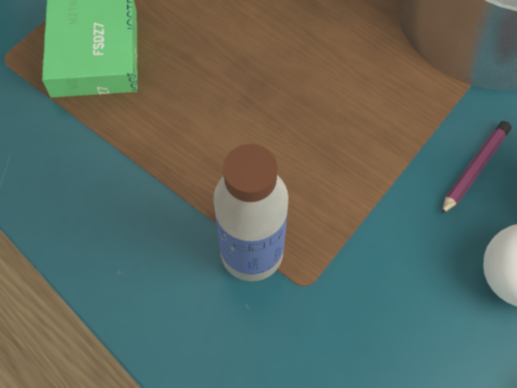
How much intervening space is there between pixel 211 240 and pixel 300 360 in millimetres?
107

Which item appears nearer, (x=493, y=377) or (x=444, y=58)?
(x=493, y=377)

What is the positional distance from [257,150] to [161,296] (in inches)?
6.10

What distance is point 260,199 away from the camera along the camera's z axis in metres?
0.387

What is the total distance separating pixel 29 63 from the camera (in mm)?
571

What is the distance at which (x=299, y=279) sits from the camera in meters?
0.492

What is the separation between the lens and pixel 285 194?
0.414 m

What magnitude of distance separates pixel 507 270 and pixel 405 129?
0.476ft

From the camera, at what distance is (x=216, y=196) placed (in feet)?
1.358

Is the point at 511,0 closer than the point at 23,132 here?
No

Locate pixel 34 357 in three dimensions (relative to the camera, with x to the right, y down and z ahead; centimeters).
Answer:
(-44.4, 32.4, 137.8)

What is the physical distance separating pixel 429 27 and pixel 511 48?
0.213 ft

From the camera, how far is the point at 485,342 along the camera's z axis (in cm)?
47.5

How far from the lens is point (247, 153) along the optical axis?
1.267ft

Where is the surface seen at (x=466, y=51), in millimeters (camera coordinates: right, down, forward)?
(158, -109, 530)

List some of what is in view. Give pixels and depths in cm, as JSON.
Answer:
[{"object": "pencil", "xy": [477, 165], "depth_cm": 52.3}, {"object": "bottle", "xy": [251, 212], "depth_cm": 39.7}]

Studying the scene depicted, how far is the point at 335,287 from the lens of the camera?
49.2cm

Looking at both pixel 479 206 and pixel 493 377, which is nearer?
pixel 493 377
